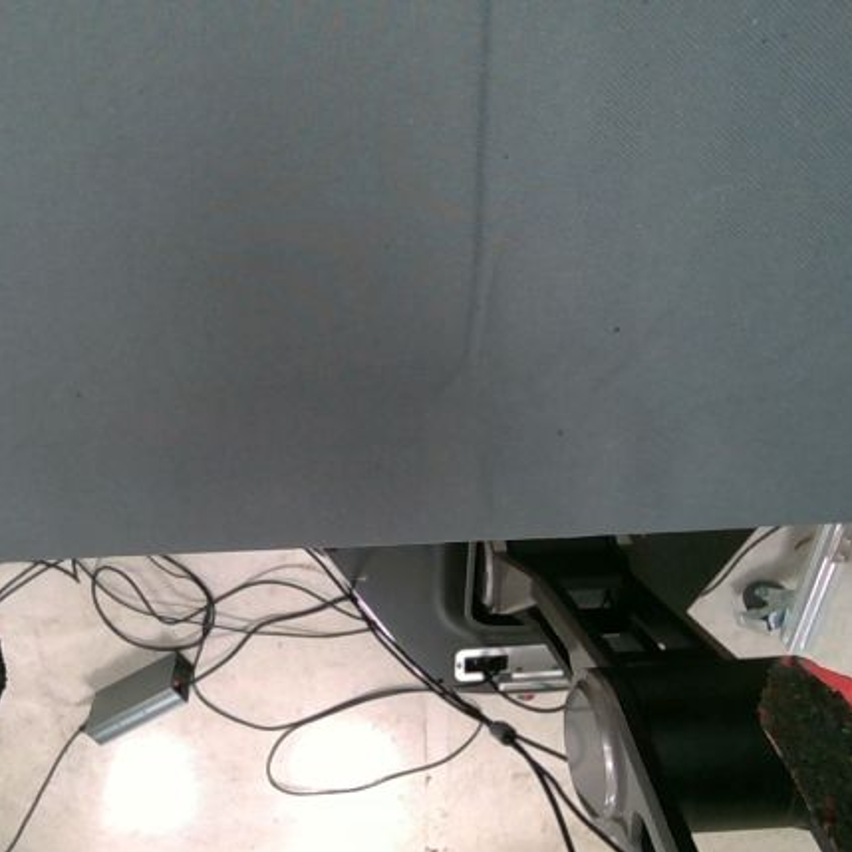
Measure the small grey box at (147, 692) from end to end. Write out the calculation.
Real size: about 21.9 cm
Opposite edges: (84, 724), (190, 671)
Size in pixels = sqrt((190 - 84)^2 + (724 - 671)^2) = 119 px
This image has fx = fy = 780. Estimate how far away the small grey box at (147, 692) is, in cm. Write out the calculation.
Distance from the camera = focal length * real size / size in pixels = 780 * 21.9 / 119 = 143.5 cm
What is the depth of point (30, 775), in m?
1.558
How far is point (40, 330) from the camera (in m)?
0.232
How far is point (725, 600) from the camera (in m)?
1.338
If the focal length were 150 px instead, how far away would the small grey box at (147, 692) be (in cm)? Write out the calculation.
Distance from the camera = focal length * real size / size in pixels = 150 * 21.9 / 119 = 27.6 cm
